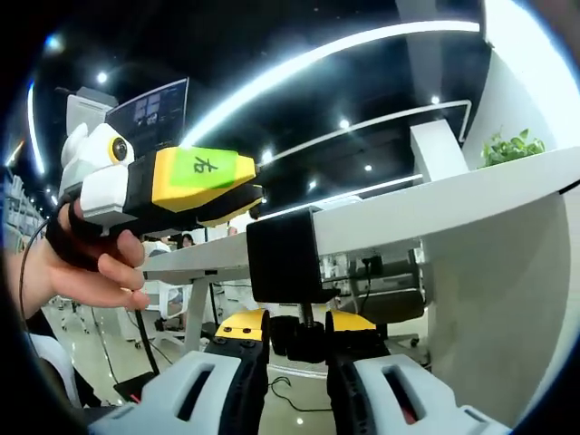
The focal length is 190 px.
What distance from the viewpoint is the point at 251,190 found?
4.54 inches

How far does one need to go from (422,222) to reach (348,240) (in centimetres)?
3.9

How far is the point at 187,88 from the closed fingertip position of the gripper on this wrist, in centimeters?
101.7

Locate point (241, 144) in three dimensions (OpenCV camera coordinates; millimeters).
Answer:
(-1127, -1425, 3371)

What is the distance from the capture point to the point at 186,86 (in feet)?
2.069

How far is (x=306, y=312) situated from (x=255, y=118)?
328.7 centimetres

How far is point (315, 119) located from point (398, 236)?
331.3 cm

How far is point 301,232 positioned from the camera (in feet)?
0.349

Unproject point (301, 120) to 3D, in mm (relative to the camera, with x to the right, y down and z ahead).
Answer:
(18, -1660, 2929)

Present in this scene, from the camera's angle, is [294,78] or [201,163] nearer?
[201,163]

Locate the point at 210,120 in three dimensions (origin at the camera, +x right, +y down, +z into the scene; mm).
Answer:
(-1214, -1339, 2149)

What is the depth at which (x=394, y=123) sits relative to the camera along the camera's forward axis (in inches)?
114.03

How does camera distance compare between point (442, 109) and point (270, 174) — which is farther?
point (270, 174)

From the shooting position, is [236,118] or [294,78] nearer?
[294,78]

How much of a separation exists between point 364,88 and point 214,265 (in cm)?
305.5

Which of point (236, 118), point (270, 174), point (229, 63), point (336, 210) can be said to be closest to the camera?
point (336, 210)

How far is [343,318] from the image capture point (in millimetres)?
90

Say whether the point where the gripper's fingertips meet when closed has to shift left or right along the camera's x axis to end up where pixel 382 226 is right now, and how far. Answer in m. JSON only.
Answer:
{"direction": "right", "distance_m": 0.029}

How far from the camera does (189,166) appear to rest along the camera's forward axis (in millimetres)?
71

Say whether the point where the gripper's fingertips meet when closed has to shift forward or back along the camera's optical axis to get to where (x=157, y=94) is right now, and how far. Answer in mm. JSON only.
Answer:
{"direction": "forward", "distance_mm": 471}

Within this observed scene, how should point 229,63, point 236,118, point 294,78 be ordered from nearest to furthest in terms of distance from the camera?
point 229,63, point 294,78, point 236,118

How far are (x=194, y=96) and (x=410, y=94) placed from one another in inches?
130.87

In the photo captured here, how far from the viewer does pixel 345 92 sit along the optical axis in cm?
237.5

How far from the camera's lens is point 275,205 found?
19.356 feet

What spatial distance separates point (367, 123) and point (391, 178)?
2.479 metres

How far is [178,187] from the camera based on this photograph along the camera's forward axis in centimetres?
6.8

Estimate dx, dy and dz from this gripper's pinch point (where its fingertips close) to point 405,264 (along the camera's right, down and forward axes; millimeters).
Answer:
(678, 242, 970)
